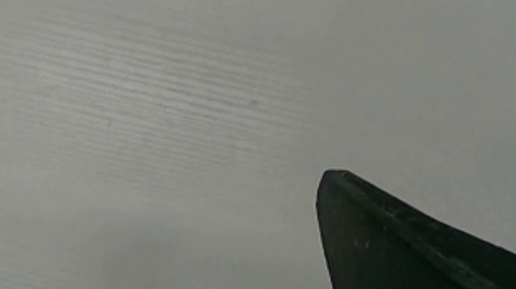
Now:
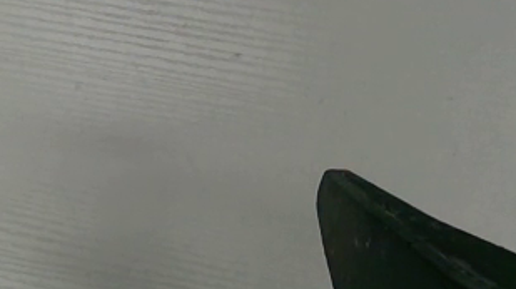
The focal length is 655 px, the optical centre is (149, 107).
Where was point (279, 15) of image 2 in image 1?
[293, 70]
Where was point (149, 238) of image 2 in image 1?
[165, 265]
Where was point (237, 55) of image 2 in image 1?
[254, 103]
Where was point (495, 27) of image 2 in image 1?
[488, 91]
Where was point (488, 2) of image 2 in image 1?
[482, 69]
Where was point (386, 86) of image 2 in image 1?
[388, 138]
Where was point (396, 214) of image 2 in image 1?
on the gripper
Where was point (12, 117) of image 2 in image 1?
[47, 146]
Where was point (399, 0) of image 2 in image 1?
[402, 63]
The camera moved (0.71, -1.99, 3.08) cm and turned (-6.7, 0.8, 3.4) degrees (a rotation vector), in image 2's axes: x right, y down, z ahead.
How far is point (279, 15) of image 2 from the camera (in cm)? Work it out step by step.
In image 1: (293, 70)
Lens distortion: small
Corrected for the turn = (293, 70) rotated by (6.7, -0.8, -3.4) degrees = (281, -16)
Disparity in y = -16 - 15 = -31 px
Pixels from centre = -16 - 107 = -123 px
Depth = (focal length × move down - pixels from centre × move ahead) / disparity = (655 × (-1.99) - (-123) × 3.08) / (-31) = (-1303.45 - (-378.84)) / (-31) = -924.61 / (-31) = 29.8 cm
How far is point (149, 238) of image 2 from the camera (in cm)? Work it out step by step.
In image 1: (165, 265)
Lens distortion: small
Corrected for the turn = (165, 265) rotated by (6.7, -0.8, -3.4) degrees = (163, 185)
Disparity in y = 185 - 238 = -53 px
Pixels from centre = 185 - 107 = 78 px
Depth = (focal length × move down - pixels from centre × move ahead) / disparity = (655 × (-1.99) - 78 × 3.08) / (-53) = (-1303.45 - 240.24) / (-53) = -1543.69 / (-53) = 29.1 cm
